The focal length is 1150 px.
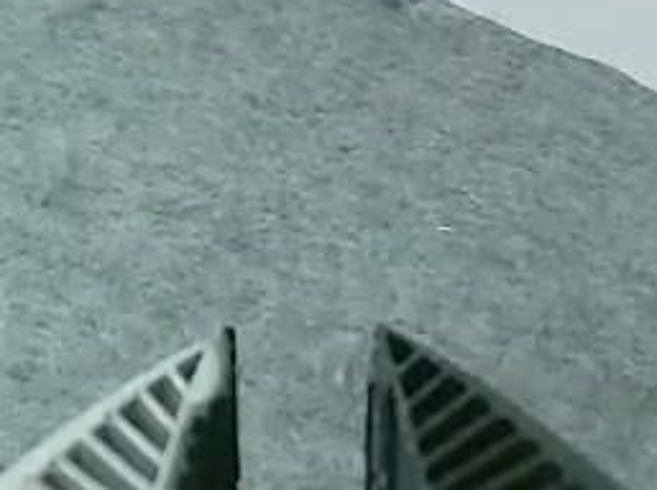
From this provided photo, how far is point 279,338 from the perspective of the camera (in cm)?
27.0

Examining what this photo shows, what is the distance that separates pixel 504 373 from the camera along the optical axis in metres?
0.273

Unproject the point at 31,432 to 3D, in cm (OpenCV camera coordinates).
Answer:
(-6.1, 3.9, 24.3)

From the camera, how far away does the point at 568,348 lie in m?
0.281

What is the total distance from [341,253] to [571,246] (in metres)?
0.063

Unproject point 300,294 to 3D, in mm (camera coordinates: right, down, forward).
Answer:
(-7, 12, 280)

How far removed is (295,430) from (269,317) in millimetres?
31

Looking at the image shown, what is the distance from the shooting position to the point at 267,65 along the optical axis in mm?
339

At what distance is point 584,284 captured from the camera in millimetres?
297

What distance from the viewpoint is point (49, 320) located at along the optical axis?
0.263 meters

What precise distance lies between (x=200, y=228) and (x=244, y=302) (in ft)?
0.085

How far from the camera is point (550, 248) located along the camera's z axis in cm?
30.4

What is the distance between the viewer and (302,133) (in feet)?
1.050

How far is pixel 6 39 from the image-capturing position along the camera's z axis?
33.0 centimetres

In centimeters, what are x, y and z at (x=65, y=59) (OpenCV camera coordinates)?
(-7.4, -5.2, 32.7)

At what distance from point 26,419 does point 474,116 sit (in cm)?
15.8
